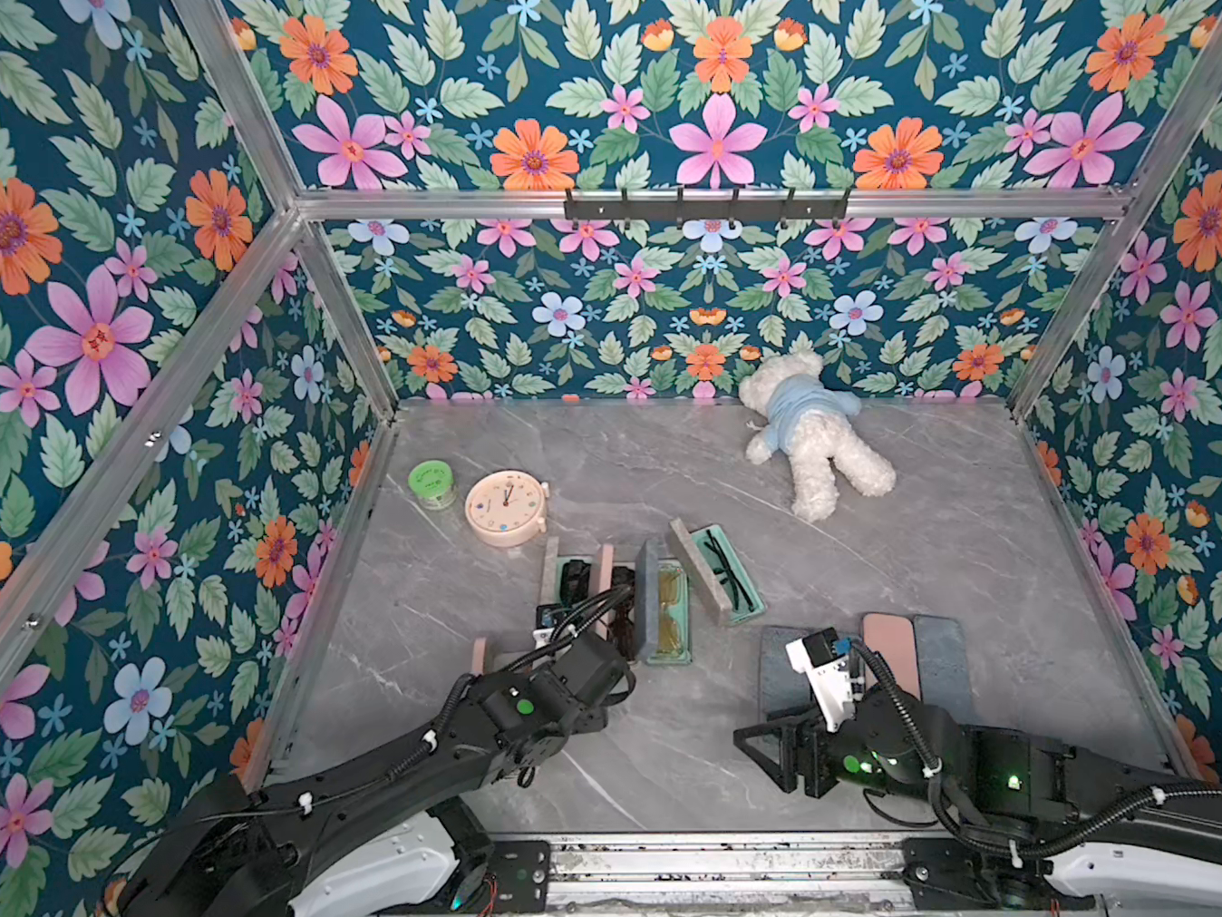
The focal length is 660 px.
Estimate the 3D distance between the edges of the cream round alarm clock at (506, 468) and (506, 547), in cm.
13.2
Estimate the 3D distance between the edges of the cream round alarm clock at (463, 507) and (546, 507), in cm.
13.1
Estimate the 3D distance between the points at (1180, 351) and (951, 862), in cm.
71.7
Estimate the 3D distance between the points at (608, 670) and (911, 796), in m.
0.298
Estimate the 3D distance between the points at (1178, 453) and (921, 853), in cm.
62.6
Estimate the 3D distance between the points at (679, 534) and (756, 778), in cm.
32.9
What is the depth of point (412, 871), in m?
0.588
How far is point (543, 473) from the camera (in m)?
1.129
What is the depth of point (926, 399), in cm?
127.1
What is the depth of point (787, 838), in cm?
78.1
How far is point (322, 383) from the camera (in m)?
1.070
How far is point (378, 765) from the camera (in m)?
0.498
